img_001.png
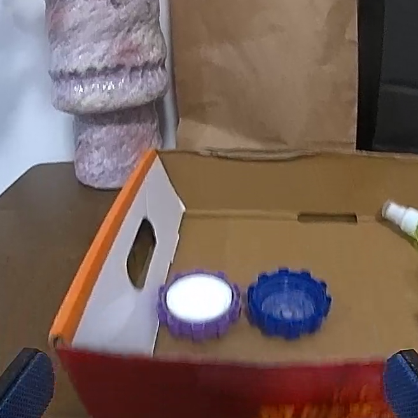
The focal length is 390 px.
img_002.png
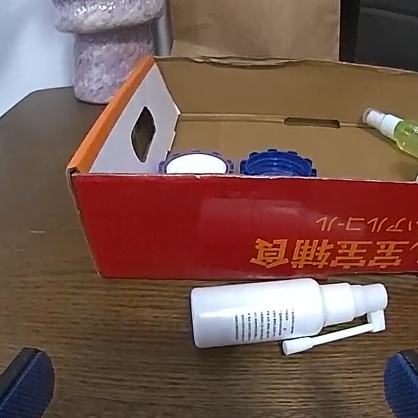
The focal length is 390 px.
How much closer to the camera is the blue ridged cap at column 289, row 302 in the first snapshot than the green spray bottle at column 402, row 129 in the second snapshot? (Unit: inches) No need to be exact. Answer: 3 in.
